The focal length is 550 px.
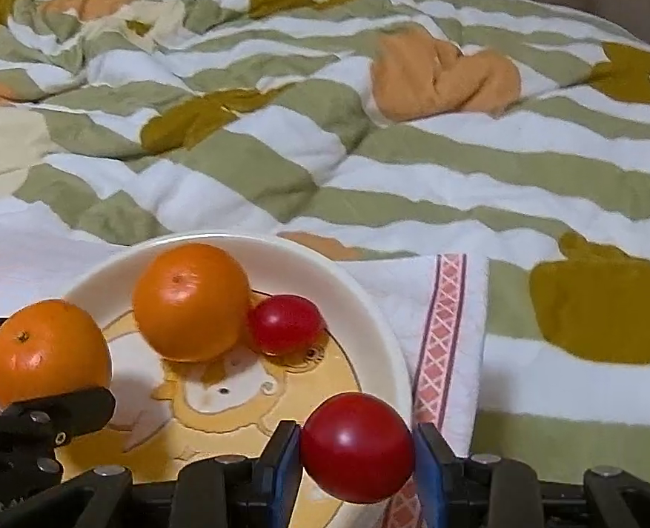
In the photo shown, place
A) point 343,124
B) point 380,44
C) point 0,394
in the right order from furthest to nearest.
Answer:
point 380,44 → point 343,124 → point 0,394

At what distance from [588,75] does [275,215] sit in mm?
554

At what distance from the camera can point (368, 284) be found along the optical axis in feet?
1.06

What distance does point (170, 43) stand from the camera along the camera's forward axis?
966 millimetres

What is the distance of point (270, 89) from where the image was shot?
31.04 inches

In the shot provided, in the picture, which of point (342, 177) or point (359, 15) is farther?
point (359, 15)

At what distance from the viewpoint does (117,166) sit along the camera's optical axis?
28.18 inches

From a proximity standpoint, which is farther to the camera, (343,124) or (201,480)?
(343,124)

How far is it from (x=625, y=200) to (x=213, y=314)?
1.783 feet

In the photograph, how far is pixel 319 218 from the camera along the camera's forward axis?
0.62 m

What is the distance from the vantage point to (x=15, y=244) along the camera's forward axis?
0.38 meters

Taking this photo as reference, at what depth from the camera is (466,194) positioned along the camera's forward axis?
2.078 ft

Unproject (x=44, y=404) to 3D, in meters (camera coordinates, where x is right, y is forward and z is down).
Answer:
(-0.099, 0.172, 0.048)

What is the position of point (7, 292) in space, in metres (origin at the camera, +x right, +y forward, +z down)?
(-0.215, 0.329, 0.015)

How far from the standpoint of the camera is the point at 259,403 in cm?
26.1

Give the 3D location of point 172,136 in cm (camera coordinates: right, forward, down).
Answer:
(-20.6, 71.8, -17.4)

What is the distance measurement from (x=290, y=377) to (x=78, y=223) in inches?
16.90

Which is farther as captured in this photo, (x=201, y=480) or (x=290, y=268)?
(x=290, y=268)

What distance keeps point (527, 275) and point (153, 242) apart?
318 millimetres

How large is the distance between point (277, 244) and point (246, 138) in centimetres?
38.4

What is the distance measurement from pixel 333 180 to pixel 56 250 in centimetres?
37.7

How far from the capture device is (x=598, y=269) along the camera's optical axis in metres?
0.44

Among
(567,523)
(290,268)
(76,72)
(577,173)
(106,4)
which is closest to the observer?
(567,523)
